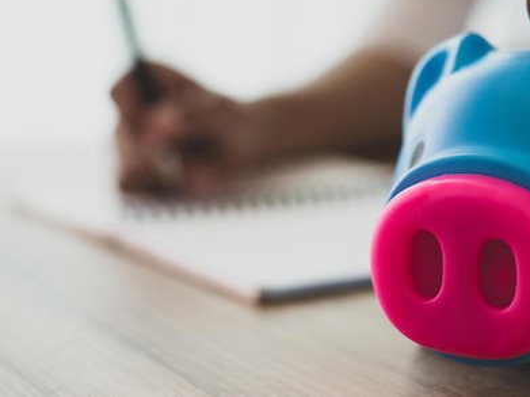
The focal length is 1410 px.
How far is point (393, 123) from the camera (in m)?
0.988
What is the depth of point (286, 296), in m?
0.566
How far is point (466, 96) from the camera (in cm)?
47.3
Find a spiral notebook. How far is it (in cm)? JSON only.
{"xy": [235, 225], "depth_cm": 68.9}
